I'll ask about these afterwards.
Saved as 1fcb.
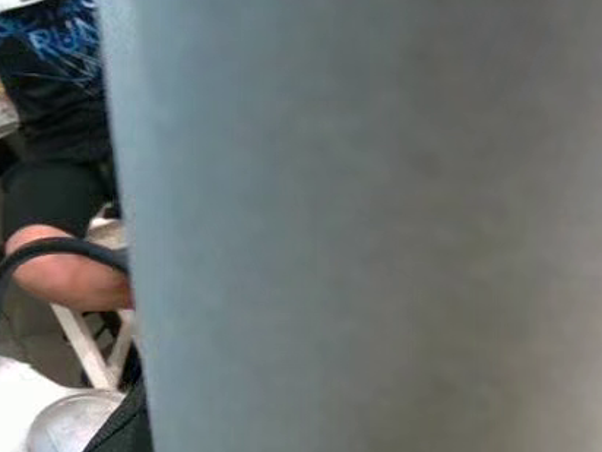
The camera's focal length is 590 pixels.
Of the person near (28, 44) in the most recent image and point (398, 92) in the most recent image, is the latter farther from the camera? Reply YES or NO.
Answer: NO
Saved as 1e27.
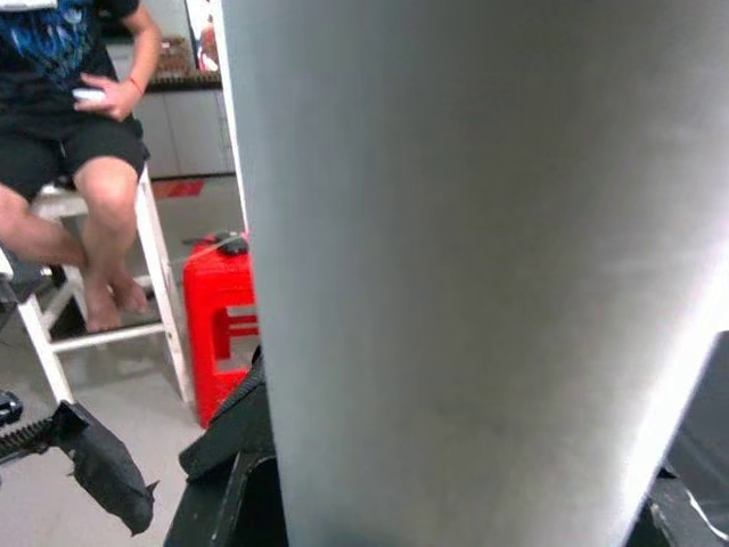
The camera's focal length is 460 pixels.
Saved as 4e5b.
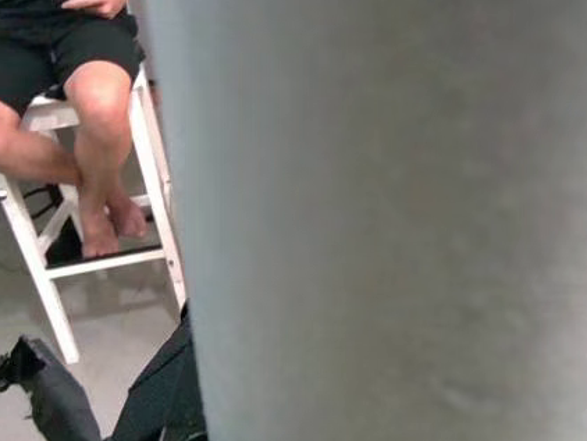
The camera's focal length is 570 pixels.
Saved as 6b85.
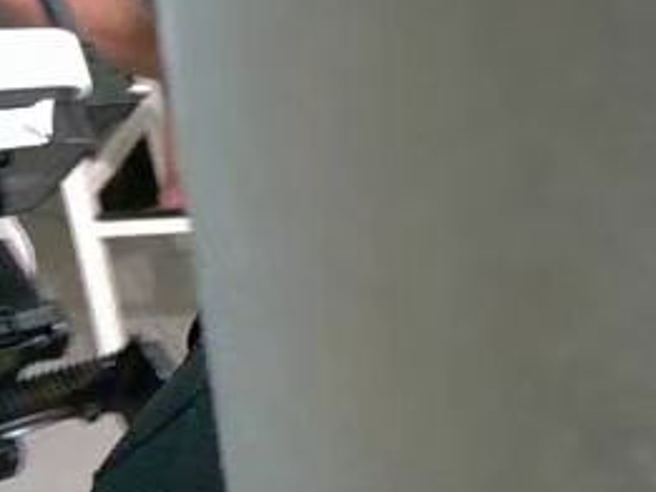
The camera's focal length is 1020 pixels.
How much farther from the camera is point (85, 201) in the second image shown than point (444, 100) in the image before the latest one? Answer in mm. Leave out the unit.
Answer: 1031
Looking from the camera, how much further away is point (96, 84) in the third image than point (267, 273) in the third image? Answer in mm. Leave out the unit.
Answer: 1102
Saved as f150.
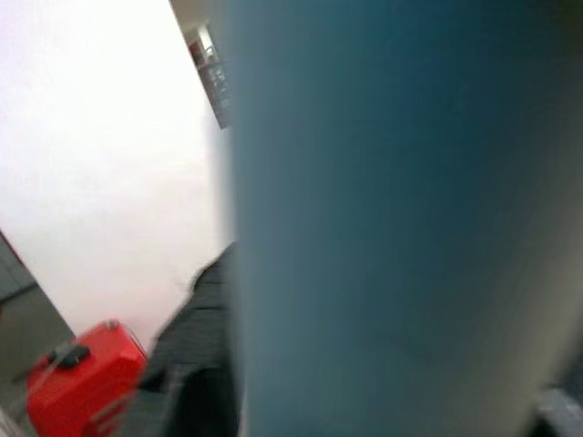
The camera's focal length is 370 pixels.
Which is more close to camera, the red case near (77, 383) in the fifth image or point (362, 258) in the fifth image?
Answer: point (362, 258) in the fifth image
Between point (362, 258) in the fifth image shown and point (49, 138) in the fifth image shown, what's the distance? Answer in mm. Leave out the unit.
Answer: 952
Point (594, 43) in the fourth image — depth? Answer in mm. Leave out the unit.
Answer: 40
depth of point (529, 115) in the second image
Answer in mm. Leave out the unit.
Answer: 37
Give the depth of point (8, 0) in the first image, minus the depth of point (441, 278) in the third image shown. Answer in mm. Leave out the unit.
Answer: 915
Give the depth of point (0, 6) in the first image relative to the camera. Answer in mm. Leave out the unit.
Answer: 960
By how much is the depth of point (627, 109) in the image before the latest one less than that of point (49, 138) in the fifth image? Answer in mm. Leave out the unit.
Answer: 772
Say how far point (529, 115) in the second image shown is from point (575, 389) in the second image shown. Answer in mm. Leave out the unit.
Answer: 28
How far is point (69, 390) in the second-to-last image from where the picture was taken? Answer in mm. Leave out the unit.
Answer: 271
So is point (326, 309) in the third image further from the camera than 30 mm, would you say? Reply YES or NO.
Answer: YES
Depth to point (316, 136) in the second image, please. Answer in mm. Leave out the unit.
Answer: 42
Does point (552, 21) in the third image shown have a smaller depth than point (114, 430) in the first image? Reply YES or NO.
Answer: YES
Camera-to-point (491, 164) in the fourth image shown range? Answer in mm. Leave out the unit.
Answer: 44
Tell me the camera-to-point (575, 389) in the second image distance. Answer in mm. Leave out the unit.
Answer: 47
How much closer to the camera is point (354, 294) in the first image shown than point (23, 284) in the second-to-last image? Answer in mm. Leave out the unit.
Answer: 201
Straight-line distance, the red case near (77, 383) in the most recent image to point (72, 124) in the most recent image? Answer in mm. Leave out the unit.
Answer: 571
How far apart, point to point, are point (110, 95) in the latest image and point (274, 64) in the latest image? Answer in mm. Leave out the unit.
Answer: 932
